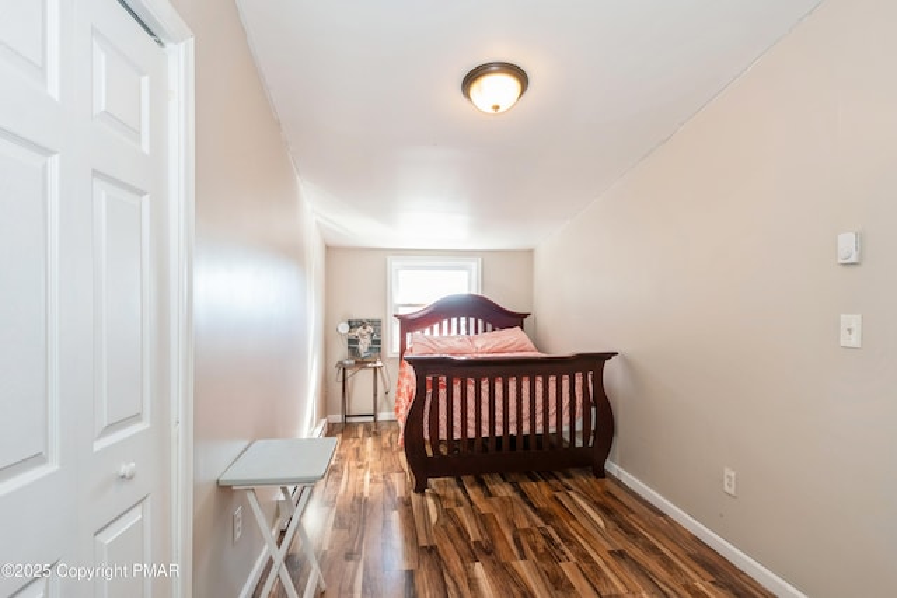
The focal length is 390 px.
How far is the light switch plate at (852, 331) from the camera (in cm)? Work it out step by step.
Edges: (850, 314), (850, 348)
Actual size ≈ 12.5 cm
Size in the image = 348 − 314 = 34 px
Depth = focal length × actual size ÷ size in the image = 390 × 12.5 ÷ 34 = 143.4 cm
